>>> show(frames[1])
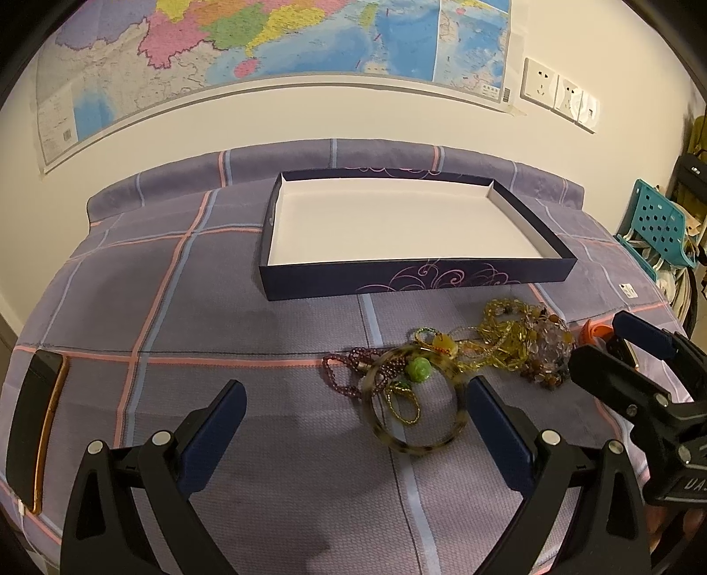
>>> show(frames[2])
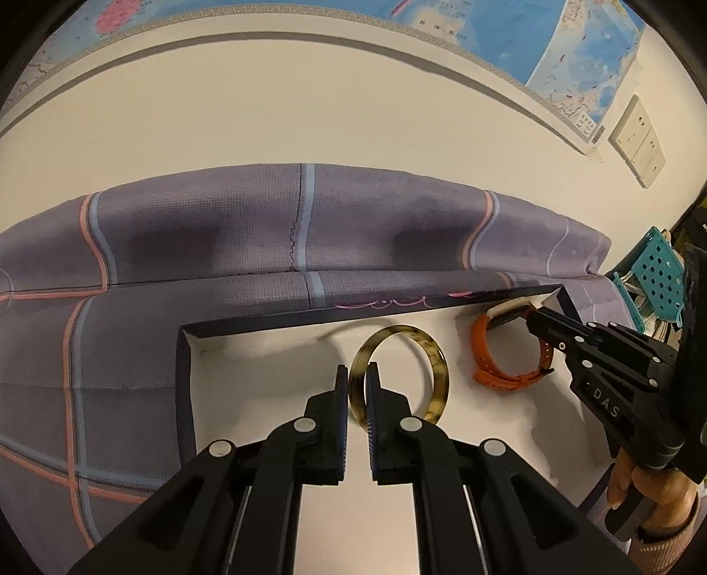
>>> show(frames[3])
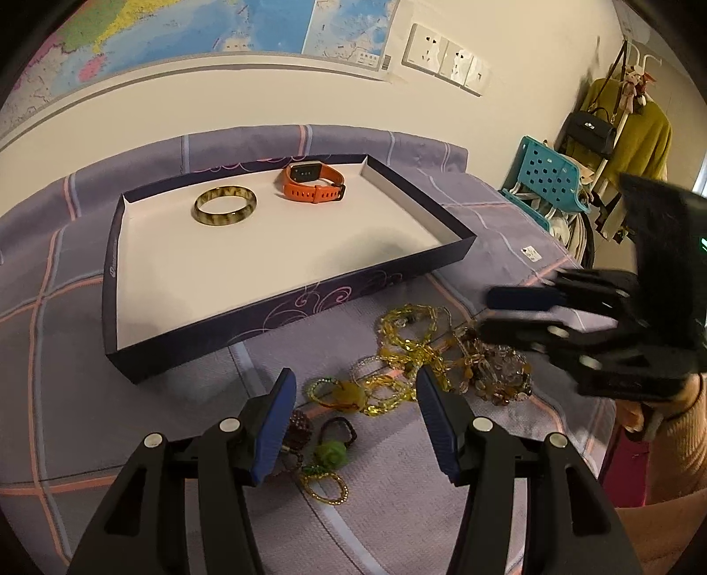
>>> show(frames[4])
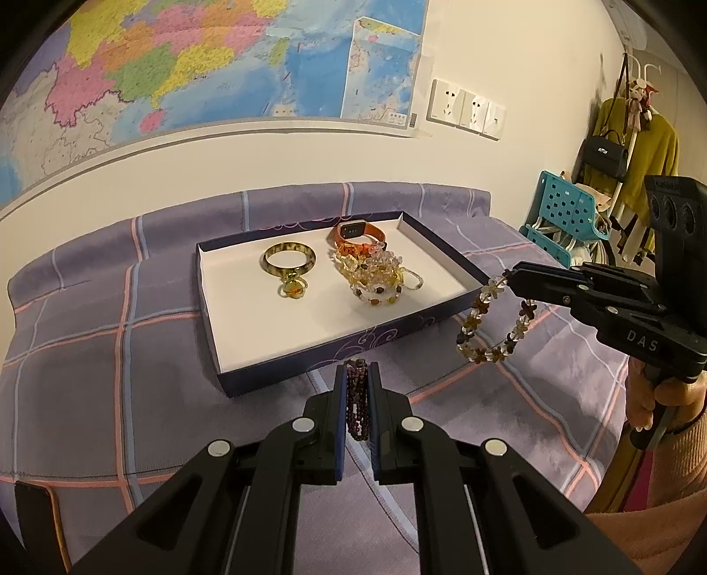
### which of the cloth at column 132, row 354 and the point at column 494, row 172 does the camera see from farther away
The point at column 494, row 172

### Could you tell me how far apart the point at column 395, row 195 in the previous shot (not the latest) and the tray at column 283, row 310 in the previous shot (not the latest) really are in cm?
About 22.3 cm

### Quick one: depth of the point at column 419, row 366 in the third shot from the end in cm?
About 15.7 cm

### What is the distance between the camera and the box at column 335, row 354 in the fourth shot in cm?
About 20.9 cm

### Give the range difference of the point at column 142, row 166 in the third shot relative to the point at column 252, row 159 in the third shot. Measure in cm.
About -8.7 cm

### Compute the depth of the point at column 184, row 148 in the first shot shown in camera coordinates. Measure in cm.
About 31.9 cm

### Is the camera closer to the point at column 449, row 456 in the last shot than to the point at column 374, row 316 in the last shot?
Yes

